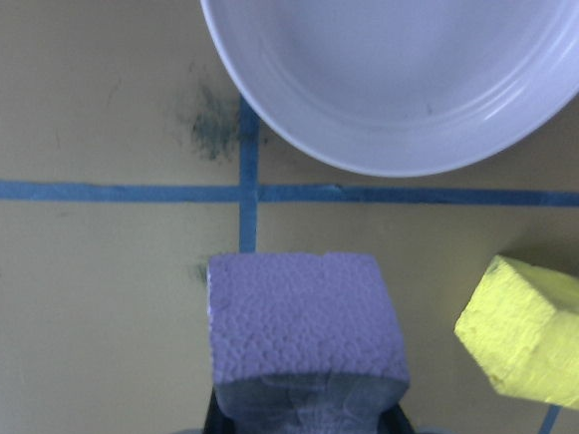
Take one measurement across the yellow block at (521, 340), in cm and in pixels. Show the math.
Physical size ~ 8.1 cm
Endpoints: (511, 395), (536, 266)
Apparent size = sqrt((536 - 511)**2 + (395 - 266)**2) = 131 px
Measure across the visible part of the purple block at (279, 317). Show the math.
Physical size ~ 5.6 cm
Endpoints: (210, 318), (395, 316)
Apparent size = sqrt((395 - 210)**2 + (318 - 316)**2) = 185 px
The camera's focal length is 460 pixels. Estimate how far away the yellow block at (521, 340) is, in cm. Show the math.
Depth = focal length * physical size / apparent size = 460 * 8.1 / 131 = 28.4 cm
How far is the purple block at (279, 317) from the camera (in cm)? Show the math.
Depth = focal length * physical size / apparent size = 460 * 5.6 / 185 = 13.9 cm
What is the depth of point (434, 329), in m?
0.312
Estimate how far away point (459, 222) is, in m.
0.278
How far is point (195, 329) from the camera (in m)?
0.300
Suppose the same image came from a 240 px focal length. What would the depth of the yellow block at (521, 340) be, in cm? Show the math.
Depth = focal length * physical size / apparent size = 240 * 8.1 / 131 = 14.8 cm
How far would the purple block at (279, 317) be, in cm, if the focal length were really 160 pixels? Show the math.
Depth = focal length * physical size / apparent size = 160 * 5.6 / 185 = 4.8 cm
